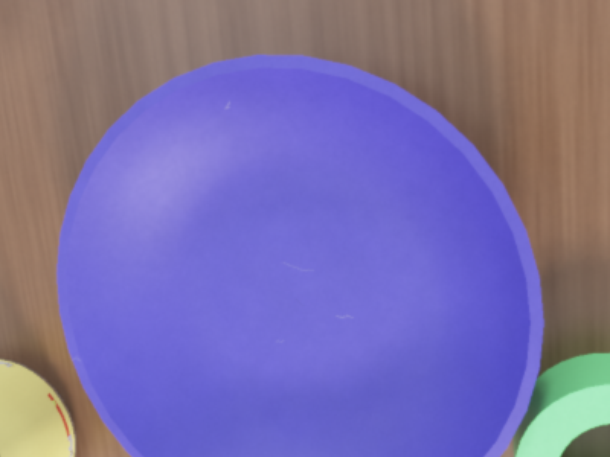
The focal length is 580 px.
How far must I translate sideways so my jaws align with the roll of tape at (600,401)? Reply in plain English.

About 6.2 centimetres right, I think.

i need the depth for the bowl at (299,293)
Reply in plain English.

Its depth is about 17.3 centimetres.

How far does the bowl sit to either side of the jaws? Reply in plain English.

Around 1.5 centimetres left.

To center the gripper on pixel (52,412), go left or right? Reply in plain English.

Left, I think.

